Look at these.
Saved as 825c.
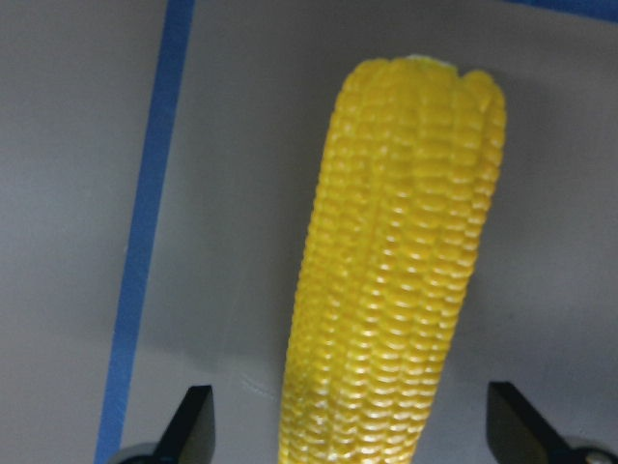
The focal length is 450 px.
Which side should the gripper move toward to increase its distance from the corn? Left
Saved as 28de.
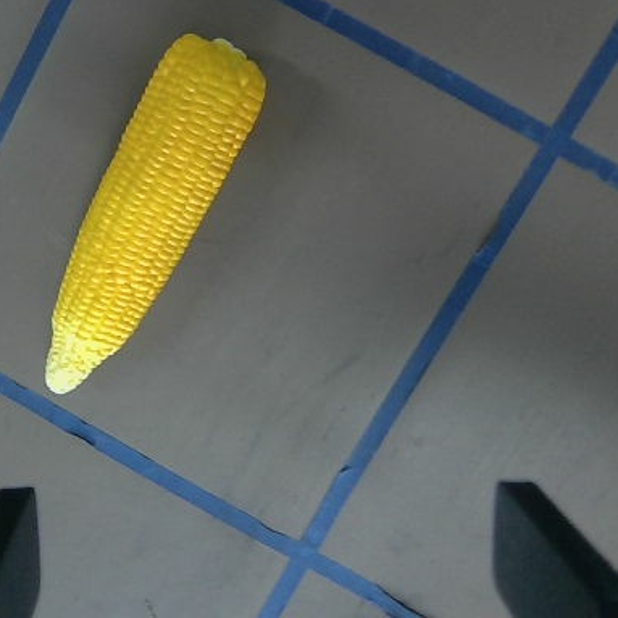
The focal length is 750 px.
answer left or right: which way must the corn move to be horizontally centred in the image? Right
